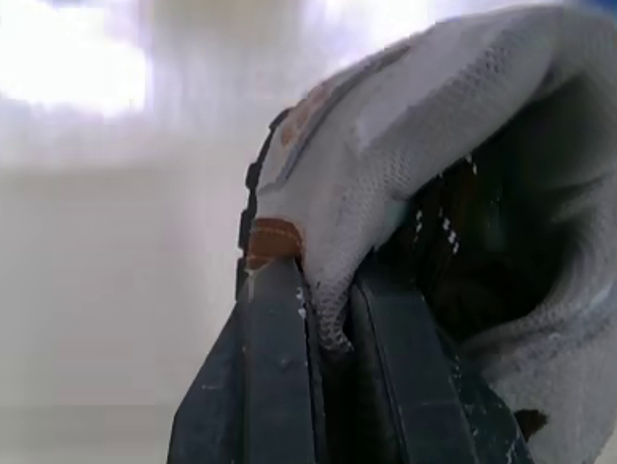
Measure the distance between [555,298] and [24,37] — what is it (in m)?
0.210

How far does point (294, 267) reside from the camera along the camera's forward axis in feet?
0.275

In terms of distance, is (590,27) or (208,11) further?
(208,11)

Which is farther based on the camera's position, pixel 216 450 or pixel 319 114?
pixel 319 114

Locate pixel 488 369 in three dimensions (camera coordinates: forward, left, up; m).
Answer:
(0.085, -0.024, -0.018)

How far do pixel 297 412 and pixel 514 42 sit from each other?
50 mm

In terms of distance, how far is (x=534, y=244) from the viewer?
99 mm

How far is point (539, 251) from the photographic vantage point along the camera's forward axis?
3.90 inches

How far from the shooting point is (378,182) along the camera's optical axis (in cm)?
8.1

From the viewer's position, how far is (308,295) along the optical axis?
0.080 metres

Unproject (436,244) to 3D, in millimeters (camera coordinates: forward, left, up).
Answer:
(101, -20, -2)

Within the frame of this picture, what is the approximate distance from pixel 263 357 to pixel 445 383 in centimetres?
1.9

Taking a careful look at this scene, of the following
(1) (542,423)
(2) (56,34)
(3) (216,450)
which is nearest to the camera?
(3) (216,450)

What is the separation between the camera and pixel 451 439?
6.2cm

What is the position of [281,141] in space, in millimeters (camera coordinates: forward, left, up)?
(105, 5, 15)

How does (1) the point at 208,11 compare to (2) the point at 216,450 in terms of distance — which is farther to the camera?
(1) the point at 208,11

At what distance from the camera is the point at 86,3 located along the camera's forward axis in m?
0.233

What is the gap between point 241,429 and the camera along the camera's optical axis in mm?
62

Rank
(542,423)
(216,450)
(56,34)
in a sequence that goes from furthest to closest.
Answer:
(56,34) → (542,423) → (216,450)

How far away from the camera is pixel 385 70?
8.6 centimetres
